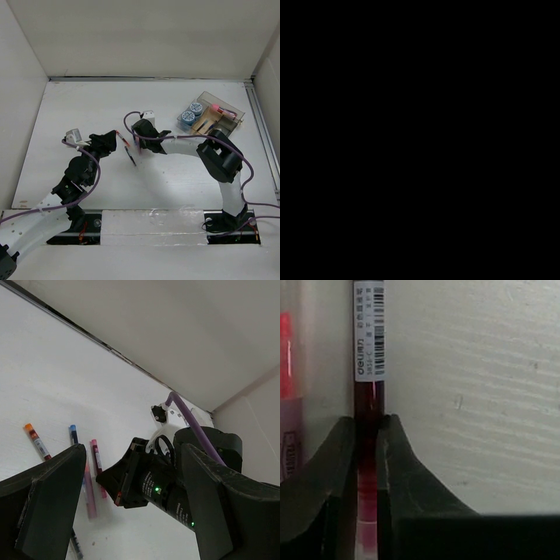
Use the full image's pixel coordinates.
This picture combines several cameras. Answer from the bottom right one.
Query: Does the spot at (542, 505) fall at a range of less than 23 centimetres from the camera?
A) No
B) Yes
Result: B
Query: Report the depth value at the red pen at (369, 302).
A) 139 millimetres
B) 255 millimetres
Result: A
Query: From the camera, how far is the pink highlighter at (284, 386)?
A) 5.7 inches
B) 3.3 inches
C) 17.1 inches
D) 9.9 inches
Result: A
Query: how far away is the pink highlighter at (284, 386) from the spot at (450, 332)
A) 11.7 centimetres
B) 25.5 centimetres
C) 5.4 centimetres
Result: C
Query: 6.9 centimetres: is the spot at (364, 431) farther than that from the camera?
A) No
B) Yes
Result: B
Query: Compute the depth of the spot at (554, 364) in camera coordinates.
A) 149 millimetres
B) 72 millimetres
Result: A
